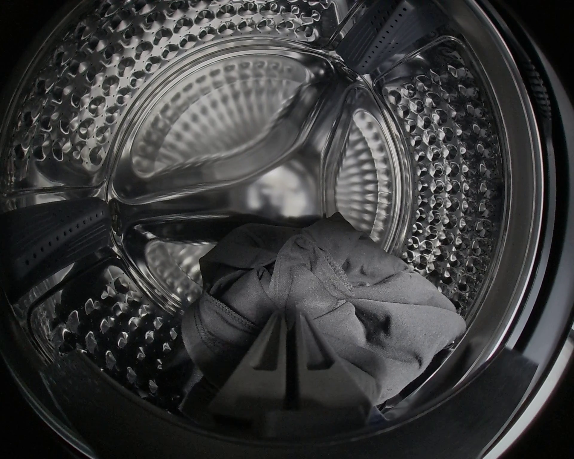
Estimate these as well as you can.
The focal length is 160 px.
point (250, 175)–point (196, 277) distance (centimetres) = 16.4
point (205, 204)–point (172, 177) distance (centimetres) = 5.6
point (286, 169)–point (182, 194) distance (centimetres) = 12.6
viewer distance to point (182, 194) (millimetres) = 159
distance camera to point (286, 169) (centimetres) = 17.3
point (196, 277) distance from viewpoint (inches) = 8.0
